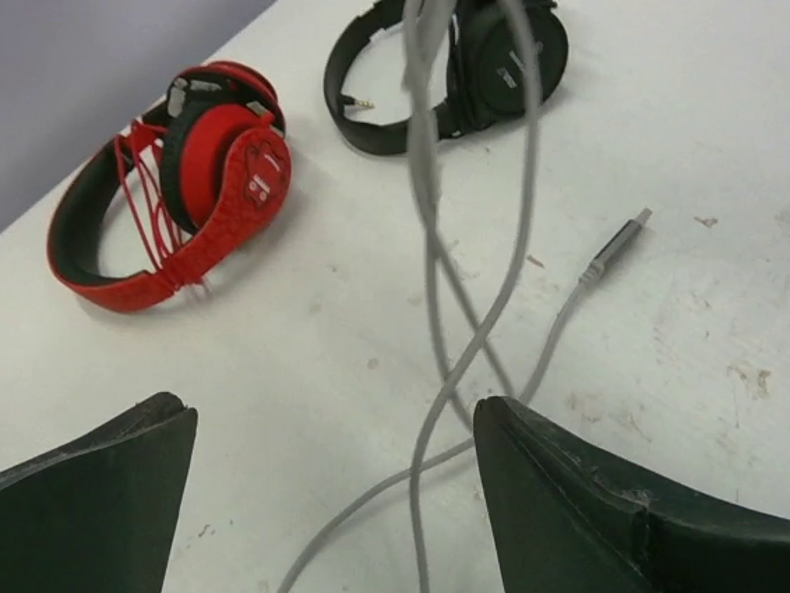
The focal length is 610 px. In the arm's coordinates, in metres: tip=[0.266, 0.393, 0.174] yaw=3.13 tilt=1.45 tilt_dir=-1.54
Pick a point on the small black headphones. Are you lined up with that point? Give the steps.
Small black headphones: at (485, 69)
Where the gripper would land, going straight down: (448, 557)
Error right in the image ~ 0.060 m
Error up in the image ~ 0.274 m
Image right, in the arm's axes = (cos(yaw), sin(yaw)) = (cos(3.13), sin(3.13)) = (-1.000, 0.012)
Image up, in the arm's axes = (-sin(yaw), cos(yaw)) = (-0.012, -1.000)
Move = error right * image right + error up * image up = 0.060 * (-1.000, 0.012) + 0.274 * (-0.012, -1.000) = (-0.063, -0.273) m
Target = tip + move = (0.266, 0.393) + (-0.063, -0.273) = (0.203, 0.120) m
Distance to move = sqrt((-0.063)**2 + (-0.273)**2) = 0.280 m
Lined up (within 0.02 m)? 0.280 >= 0.02, so no
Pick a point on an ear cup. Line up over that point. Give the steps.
Ear cup: at (205, 129)
Where the gripper would land, going straight down: (448, 557)
Error right in the image ~ -0.110 m
Error up in the image ~ 0.241 m
Image right, in the arm's axes = (cos(yaw), sin(yaw)) = (cos(3.13), sin(3.13)) = (-1.000, 0.012)
Image up, in the arm's axes = (-sin(yaw), cos(yaw)) = (-0.012, -1.000)
Move = error right * image right + error up * image up = -0.110 * (-1.000, 0.012) + 0.241 * (-0.012, -1.000) = (0.107, -0.242) m
Target = tip + move = (0.266, 0.393) + (0.107, -0.242) = (0.373, 0.151) m
Distance to move = sqrt(0.107**2 + (-0.242)**2) = 0.265 m
Lined up before the move (within 0.02 m)? 0.265 >= 0.02, so no
